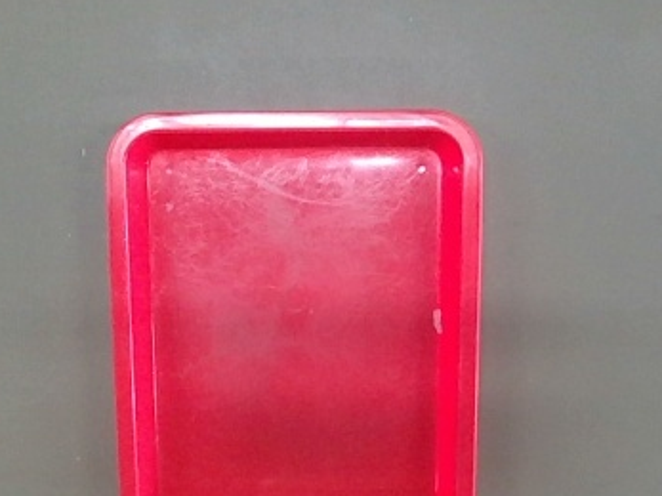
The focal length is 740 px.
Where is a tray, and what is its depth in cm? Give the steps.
Location: (296, 252)
Edges: (115, 335), (477, 335)
Size in pixels = 477 − 115 = 362 px
True size ≈ 26.4 cm
Depth = focal length × true size ÷ size in pixels = 740 × 26.4 ÷ 362 = 54.0 cm
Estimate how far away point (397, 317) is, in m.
0.559
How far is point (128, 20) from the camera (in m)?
0.537
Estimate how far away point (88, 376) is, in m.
0.571
